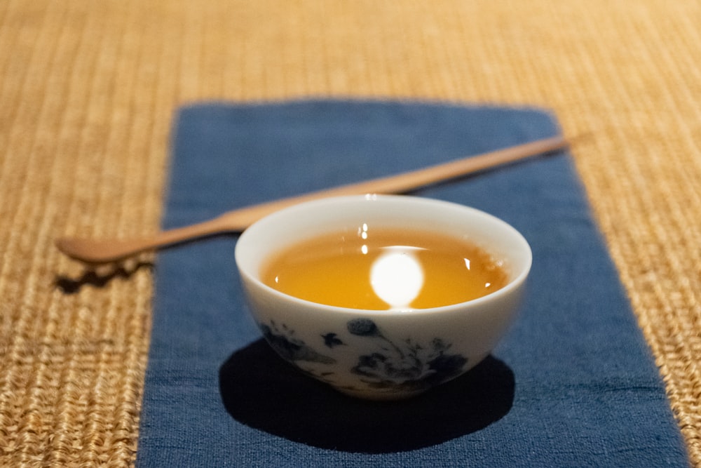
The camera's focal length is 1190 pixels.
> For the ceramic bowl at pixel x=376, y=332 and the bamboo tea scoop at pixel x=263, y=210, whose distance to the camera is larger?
bamboo tea scoop
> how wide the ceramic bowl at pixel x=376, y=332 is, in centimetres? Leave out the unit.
6.2
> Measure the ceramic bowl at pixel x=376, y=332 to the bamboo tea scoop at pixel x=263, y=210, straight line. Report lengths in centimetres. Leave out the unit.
12.0
